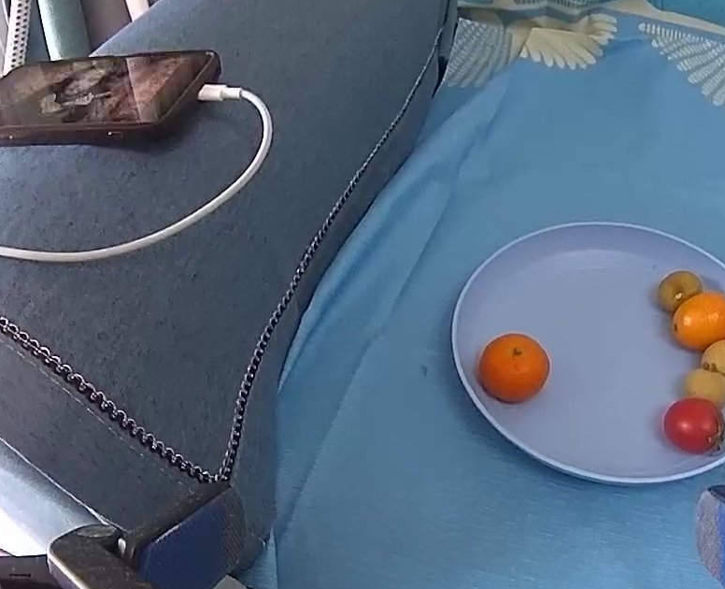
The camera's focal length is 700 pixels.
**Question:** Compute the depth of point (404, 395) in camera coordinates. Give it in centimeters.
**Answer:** ~39.0 centimeters

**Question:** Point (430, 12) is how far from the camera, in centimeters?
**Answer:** ~58.6 centimeters

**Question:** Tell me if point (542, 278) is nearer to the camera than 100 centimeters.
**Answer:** Yep

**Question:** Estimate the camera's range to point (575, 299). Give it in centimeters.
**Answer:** ~41.1 centimeters

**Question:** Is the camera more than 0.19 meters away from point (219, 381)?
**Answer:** Yep

